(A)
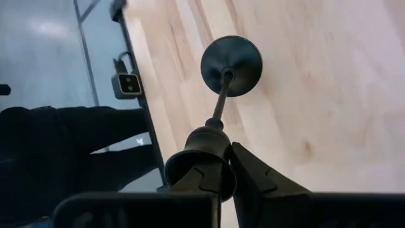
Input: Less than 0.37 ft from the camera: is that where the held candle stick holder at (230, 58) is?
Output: No
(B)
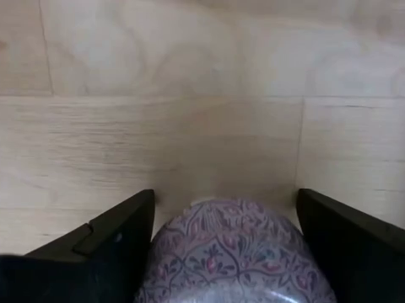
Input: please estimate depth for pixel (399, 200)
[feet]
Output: 0.4 ft
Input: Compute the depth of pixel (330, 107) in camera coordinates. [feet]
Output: 0.3 ft
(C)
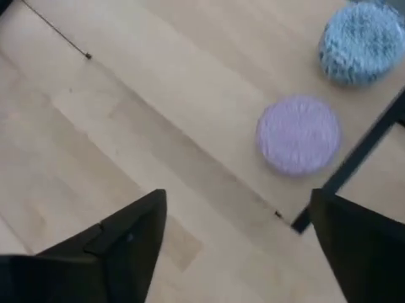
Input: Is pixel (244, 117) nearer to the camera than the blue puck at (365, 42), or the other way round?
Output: The blue puck at (365, 42)
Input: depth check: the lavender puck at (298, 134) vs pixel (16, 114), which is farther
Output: Pixel (16, 114)
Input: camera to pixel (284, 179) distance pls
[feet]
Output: 0.8 ft
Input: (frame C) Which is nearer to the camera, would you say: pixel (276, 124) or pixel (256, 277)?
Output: Pixel (276, 124)
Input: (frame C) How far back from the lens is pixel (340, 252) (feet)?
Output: 0.3 ft
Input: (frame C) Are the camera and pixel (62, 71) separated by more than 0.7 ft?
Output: Yes
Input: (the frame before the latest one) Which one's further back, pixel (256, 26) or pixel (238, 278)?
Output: Pixel (256, 26)
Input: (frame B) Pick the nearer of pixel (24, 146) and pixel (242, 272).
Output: Pixel (242, 272)
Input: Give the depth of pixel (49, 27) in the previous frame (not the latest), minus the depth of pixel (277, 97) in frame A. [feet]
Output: -0.6 ft
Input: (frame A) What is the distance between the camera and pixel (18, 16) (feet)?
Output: 11.3 ft
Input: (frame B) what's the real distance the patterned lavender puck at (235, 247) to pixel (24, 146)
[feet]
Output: 0.3 ft
